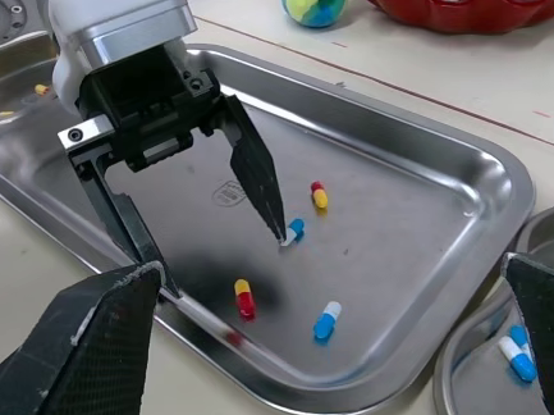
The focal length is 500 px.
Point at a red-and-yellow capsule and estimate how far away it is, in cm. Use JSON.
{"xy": [245, 301], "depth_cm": 24.6}
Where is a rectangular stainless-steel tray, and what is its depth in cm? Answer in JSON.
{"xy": [430, 201], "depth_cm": 30.1}
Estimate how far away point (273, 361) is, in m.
0.22
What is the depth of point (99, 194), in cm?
22.3
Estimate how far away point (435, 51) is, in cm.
43.4
